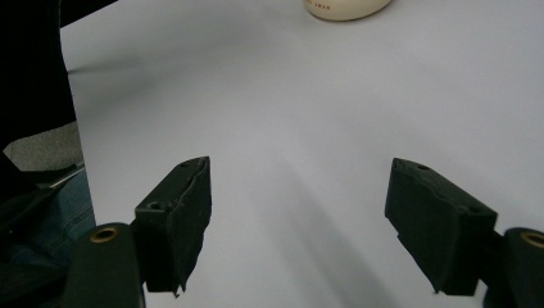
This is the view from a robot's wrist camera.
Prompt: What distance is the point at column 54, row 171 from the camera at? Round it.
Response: It's about 104 centimeters away.

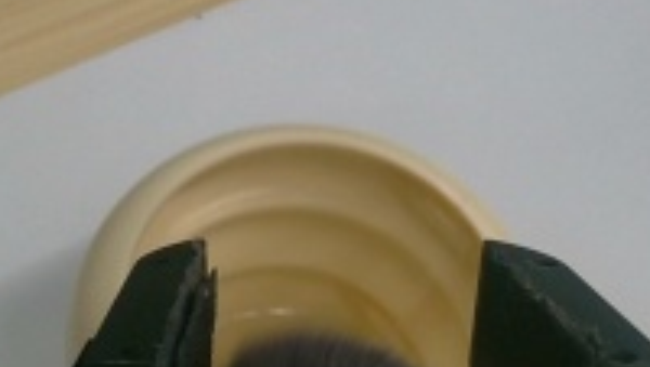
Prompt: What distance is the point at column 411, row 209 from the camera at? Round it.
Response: It's about 17 centimeters away.

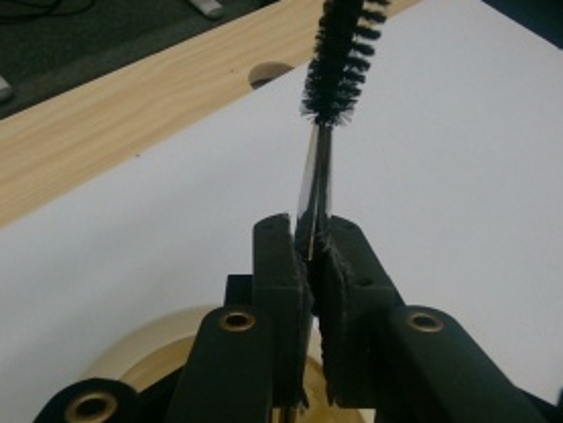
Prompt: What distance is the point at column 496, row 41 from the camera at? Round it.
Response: It's about 42 centimeters away.

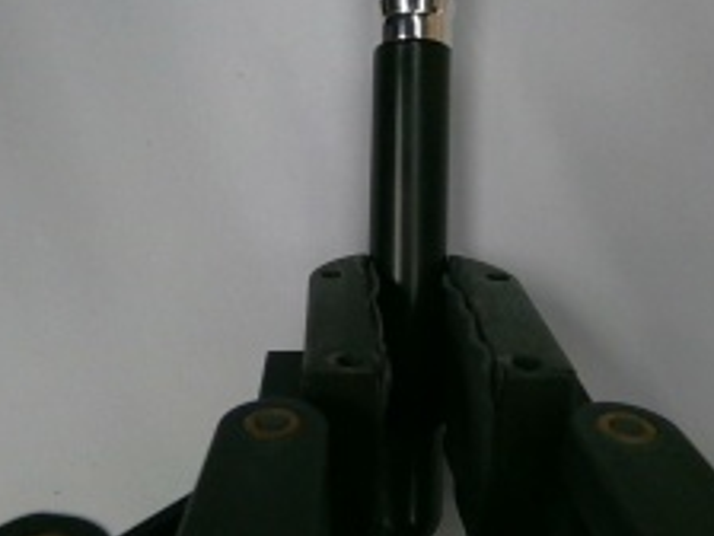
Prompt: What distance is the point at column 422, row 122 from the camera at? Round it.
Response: It's about 9 centimeters away.

